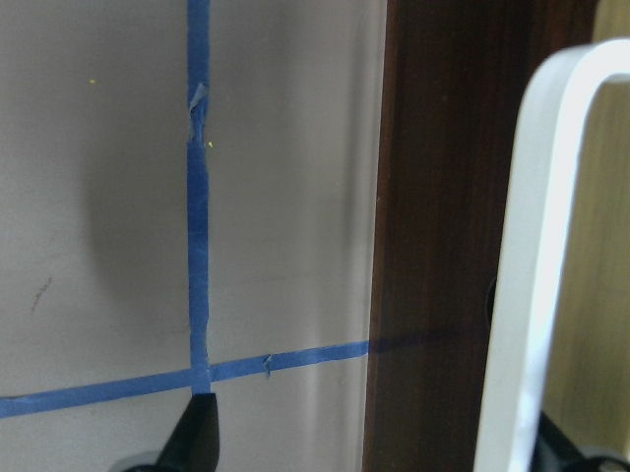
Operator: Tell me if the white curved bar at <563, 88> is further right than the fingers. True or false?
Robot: True
